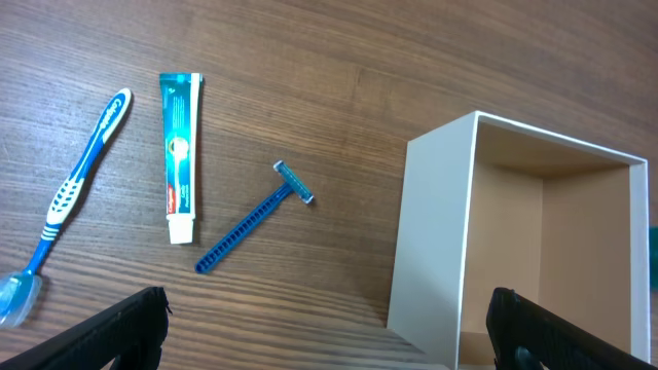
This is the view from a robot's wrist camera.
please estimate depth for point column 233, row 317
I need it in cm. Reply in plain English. Maybe 27.7 centimeters.
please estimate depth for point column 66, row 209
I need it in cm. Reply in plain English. Maybe 24.4 centimeters.
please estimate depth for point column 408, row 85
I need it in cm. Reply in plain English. Maybe 35.3 centimeters.
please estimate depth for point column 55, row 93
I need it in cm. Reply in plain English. Maybe 25.9 centimeters.
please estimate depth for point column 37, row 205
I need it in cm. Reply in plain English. Maybe 24.7 centimeters.
